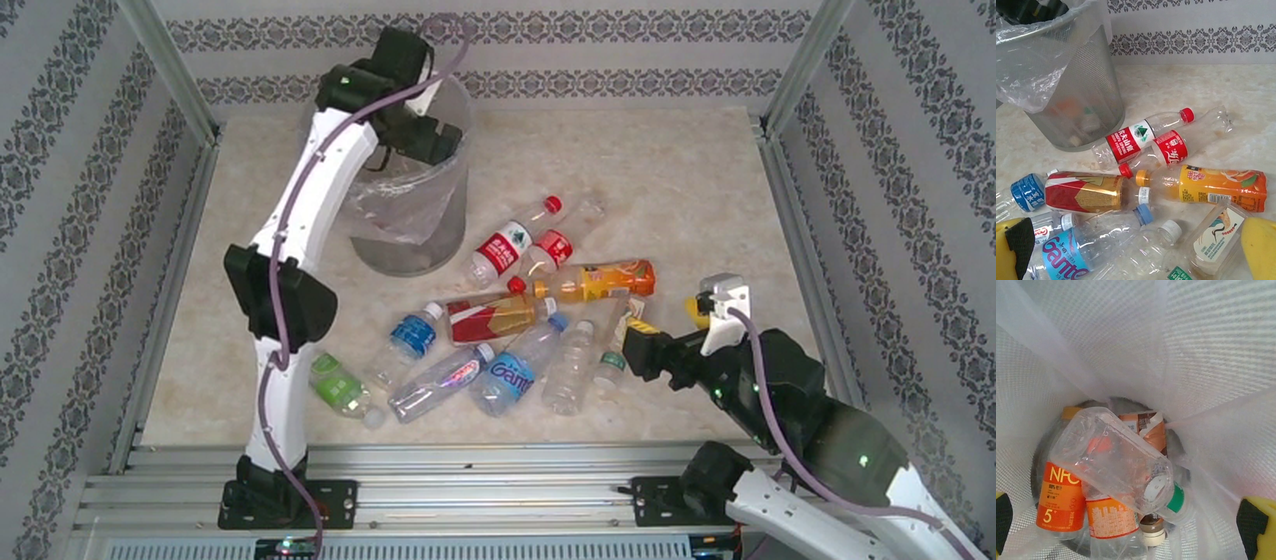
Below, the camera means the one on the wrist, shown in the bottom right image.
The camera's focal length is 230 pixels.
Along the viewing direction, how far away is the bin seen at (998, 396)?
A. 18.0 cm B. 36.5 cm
A. 18.0 cm

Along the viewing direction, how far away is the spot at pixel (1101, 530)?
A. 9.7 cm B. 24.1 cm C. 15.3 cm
B. 24.1 cm

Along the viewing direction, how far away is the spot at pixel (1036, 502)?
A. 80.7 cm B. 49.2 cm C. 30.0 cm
C. 30.0 cm

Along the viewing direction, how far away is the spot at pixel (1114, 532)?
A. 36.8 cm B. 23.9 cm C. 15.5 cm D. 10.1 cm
B. 23.9 cm

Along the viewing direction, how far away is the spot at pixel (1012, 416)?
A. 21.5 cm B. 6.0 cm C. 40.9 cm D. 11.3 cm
A. 21.5 cm

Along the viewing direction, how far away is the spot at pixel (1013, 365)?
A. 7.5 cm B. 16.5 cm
B. 16.5 cm

